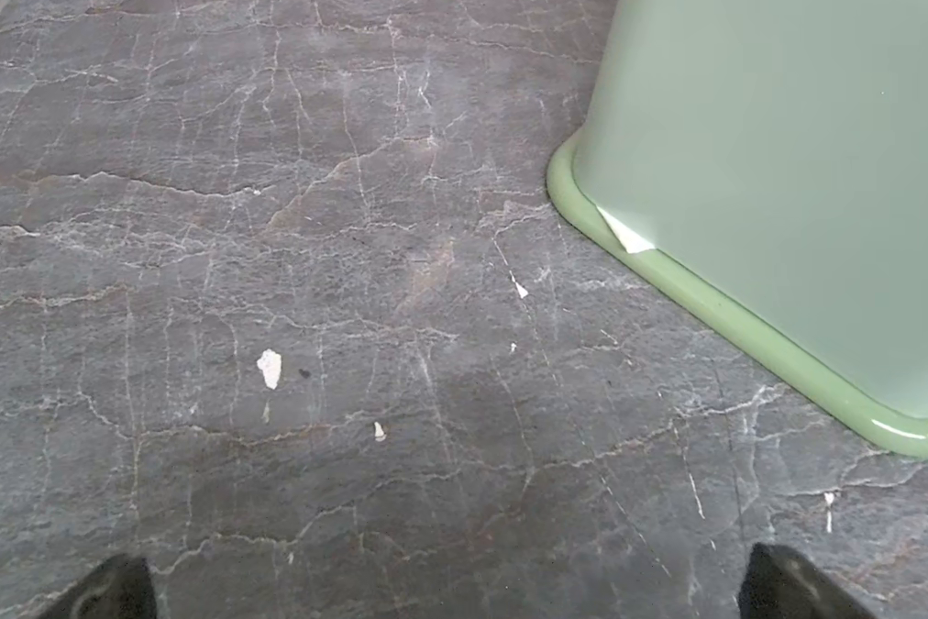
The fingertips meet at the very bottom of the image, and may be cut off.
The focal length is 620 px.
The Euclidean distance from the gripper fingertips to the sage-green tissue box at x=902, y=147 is 11 cm.
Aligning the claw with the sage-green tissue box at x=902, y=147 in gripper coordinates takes 8 cm right and 5 cm up.
